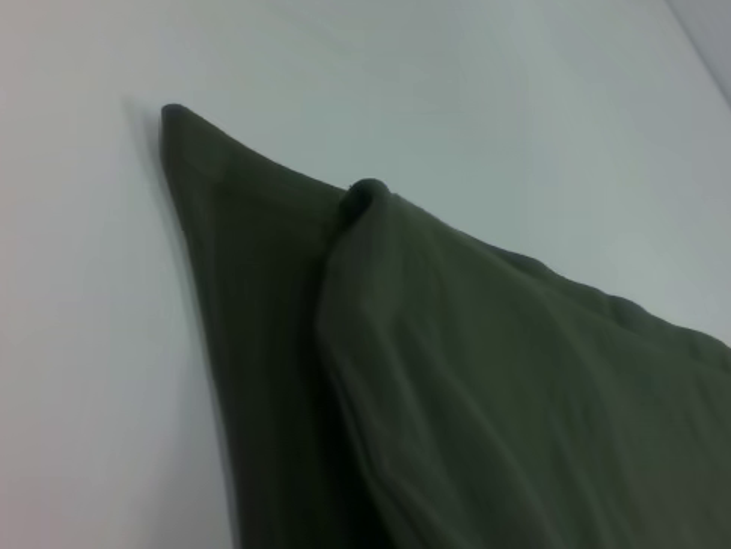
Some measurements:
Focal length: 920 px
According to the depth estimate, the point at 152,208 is 251 millimeters from the camera.
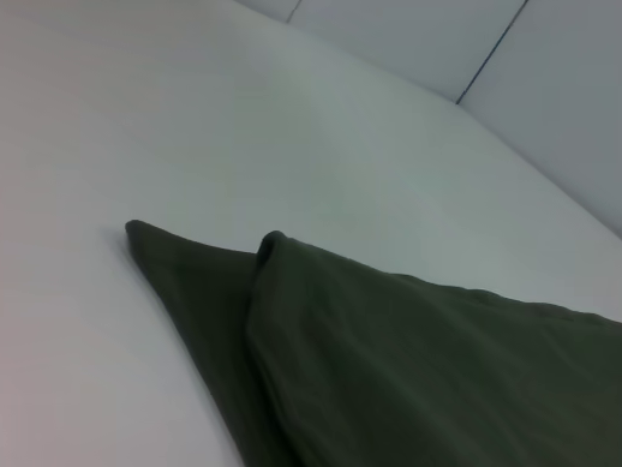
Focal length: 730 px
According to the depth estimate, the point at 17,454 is 199 millimeters from the camera.
